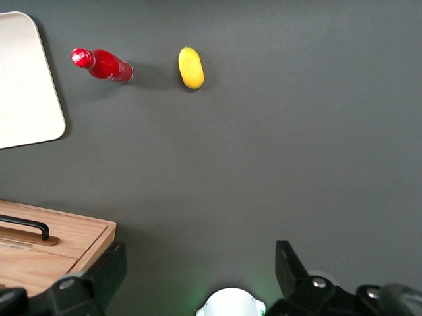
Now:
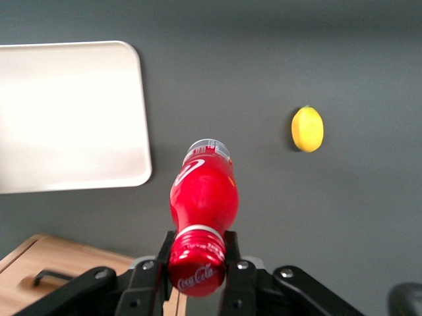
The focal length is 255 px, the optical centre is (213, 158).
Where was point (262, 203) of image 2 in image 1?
[170, 144]
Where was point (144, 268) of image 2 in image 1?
on the gripper
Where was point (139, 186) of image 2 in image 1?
[58, 140]
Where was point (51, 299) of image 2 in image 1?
on the gripper
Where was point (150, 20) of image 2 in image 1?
out of view
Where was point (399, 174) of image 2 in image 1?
[292, 103]
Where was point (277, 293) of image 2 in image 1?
on the gripper
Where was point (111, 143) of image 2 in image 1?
[27, 104]
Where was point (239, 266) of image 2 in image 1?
on the gripper
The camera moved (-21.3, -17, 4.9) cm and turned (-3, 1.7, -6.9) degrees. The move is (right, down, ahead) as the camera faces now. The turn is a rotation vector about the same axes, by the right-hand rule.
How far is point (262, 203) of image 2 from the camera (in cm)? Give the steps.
Same point in image 1: (170, 144)
Lens distortion: small
Without the rotation = (170, 144) rotated by (3, -1.7, 6.9) degrees = (165, 125)
Shift in x = 165 - 262 = -97 px
Pixels from centre = 165 - 213 = -48 px
Depth = (focal length · move right - pixels from centre · move ahead) / shift = (255 · (-21.3) - (-48) · 4.9) / (-97) = (-5431.5 - (-235.2)) / (-97) = -5196.3 / (-97) = 53.6 cm
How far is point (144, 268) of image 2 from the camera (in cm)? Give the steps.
Same point in image 1: it moves with the camera, so can't triangulate
Depth by eye ≈ 10.9 cm
